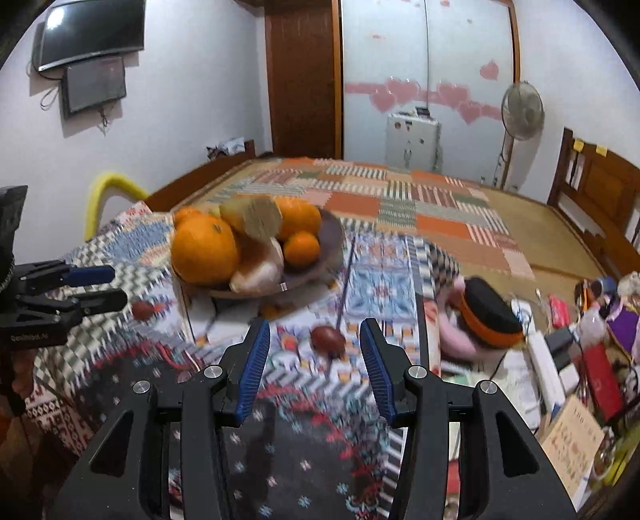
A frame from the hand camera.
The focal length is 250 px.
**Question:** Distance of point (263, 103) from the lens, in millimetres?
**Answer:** 2413 millimetres

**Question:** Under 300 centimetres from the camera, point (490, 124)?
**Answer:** yes

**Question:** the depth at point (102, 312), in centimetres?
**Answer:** 13.8 centimetres

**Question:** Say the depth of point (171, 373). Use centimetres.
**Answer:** 15.4 centimetres

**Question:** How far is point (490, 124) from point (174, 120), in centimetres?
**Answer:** 244.4 centimetres

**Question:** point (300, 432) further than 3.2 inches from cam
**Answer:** yes

